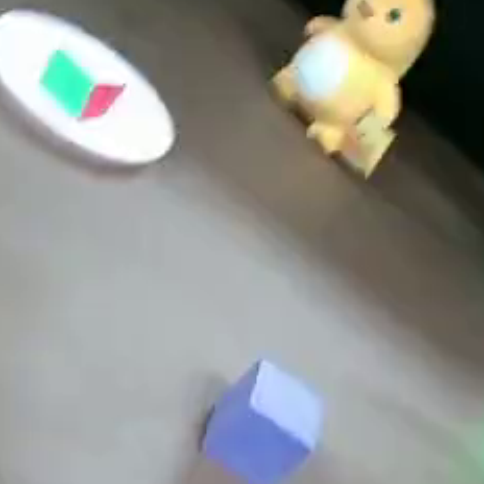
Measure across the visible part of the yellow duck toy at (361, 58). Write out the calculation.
Actual size: about 15.2 cm
Edge pixels: (306, 25), (397, 81)
Size in the image = sqrt((397 - 306)^2 + (81 - 25)^2) = 107 px
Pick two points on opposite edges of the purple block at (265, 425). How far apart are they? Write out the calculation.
Actual size: about 8.3 cm
Edge pixels: (234, 472), (297, 378)
Size in the image = sqrt((297 - 234)^2 + (472 - 378)^2) = 113 px
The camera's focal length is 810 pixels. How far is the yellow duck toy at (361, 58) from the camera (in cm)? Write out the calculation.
Distance from the camera = focal length * actual size / size in the image = 810 * 15.2 / 107 = 115.1 cm
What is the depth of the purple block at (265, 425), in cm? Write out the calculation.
Distance from the camera = focal length * actual size / size in the image = 810 * 8.3 / 113 = 59.5 cm
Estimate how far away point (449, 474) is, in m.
0.811
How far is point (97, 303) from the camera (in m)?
0.613
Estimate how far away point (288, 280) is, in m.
0.833
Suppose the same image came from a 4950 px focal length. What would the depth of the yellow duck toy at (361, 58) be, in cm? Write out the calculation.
Distance from the camera = focal length * actual size / size in the image = 4950 * 15.2 / 107 = 703.2 cm
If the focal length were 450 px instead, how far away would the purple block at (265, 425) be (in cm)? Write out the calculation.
Distance from the camera = focal length * actual size / size in the image = 450 * 8.3 / 113 = 33.1 cm
